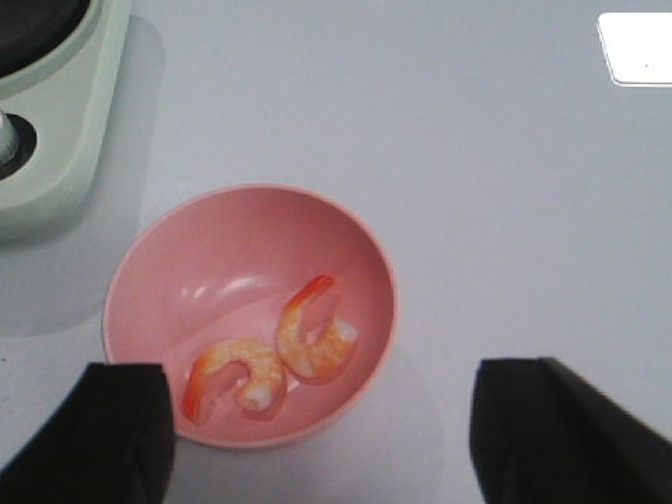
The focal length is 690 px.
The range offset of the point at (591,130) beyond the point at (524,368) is 0.328 m.
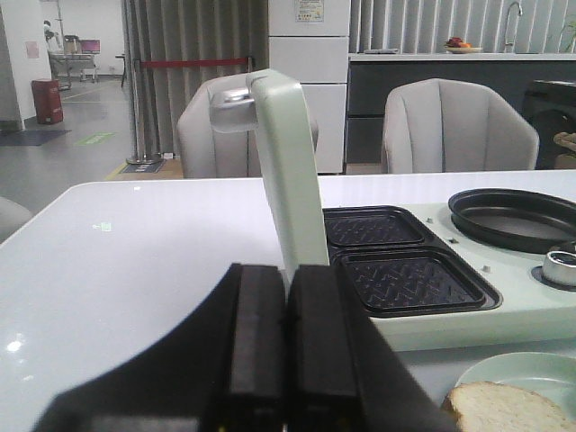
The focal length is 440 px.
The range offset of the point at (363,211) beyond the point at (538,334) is 0.196 m.
